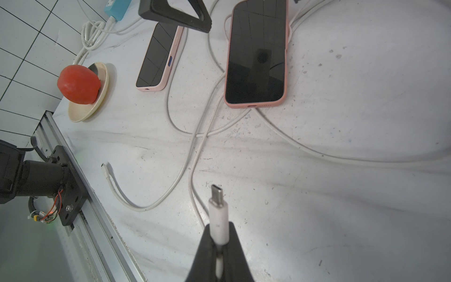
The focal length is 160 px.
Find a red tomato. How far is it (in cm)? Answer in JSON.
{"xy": [79, 82], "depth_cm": 33.9}
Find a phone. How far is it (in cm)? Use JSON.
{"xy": [256, 71], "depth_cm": 19.9}
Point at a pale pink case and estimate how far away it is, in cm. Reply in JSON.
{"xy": [158, 87], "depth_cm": 28.4}
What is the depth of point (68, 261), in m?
0.28
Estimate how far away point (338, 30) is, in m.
0.18
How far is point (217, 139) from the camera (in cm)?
21.4
